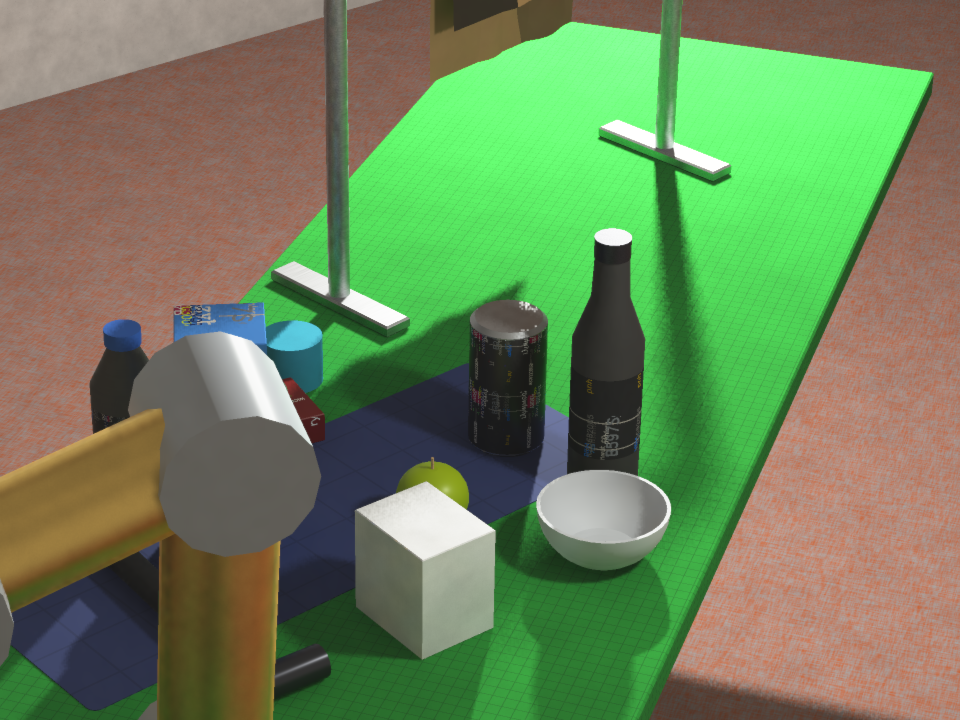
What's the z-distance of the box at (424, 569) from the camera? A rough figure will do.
The box at (424, 569) sits 187 cm from the camera.
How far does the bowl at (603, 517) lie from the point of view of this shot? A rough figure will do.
The image puts the bowl at (603, 517) at a depth of 206 cm.
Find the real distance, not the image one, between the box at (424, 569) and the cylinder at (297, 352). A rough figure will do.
The direct distance between the box at (424, 569) and the cylinder at (297, 352) works out to 41 cm.
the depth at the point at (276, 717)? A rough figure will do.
The range from the camera to the point at (276, 717) is 184 cm.
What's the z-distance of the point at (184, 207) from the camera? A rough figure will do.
Relative to the camera, the point at (184, 207) sits at a depth of 441 cm.
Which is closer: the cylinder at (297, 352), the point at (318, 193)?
Of the cylinder at (297, 352) and the point at (318, 193), the one in front from the camera's view is the cylinder at (297, 352).
